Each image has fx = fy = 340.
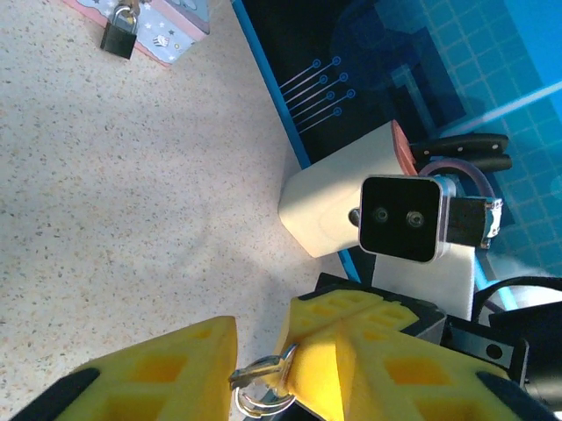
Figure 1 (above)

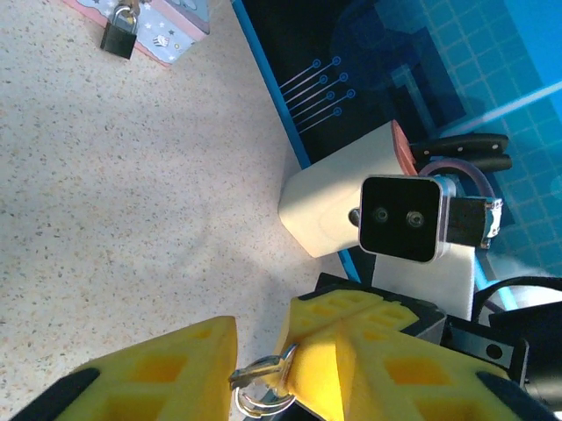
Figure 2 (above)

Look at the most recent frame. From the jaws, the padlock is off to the left as seen in the photo.
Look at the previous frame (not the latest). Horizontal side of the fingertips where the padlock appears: left
